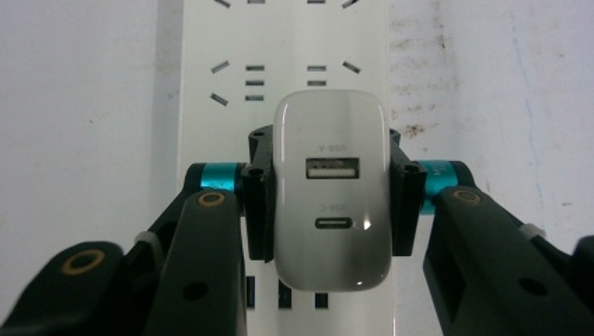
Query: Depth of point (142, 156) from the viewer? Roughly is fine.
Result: As far as I can tell, point (142, 156) is 15 centimetres from the camera.
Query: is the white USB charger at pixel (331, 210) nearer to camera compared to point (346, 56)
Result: yes
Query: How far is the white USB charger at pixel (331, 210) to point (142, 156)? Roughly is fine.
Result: The actual distance between the white USB charger at pixel (331, 210) and point (142, 156) is close to 11 centimetres.
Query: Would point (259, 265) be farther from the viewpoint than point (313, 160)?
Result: yes
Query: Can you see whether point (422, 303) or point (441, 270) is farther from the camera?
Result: Ranking point (422, 303) and point (441, 270) by depth, the farther comes out as point (422, 303).
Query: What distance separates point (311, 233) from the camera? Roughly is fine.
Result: The distance from the camera to point (311, 233) is 9 centimetres.
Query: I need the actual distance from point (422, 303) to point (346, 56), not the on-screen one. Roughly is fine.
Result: The direct distance between point (422, 303) and point (346, 56) works out to 12 centimetres.
